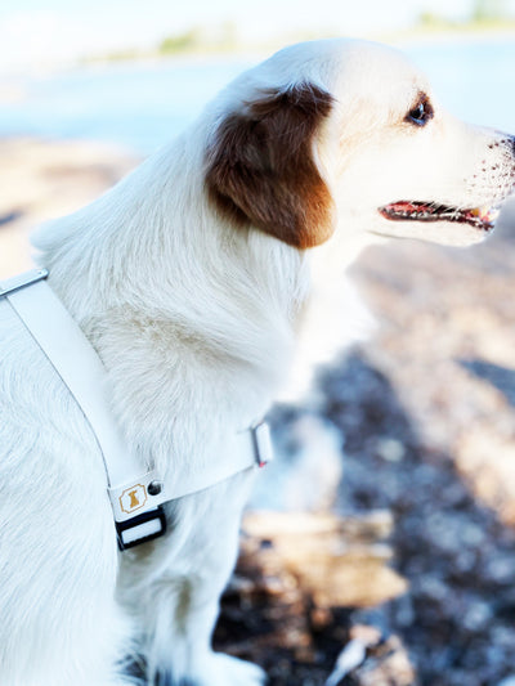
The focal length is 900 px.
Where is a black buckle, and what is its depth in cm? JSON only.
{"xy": [144, 527], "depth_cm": 75.1}
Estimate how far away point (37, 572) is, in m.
0.69
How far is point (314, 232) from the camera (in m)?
0.74
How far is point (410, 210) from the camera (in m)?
0.85
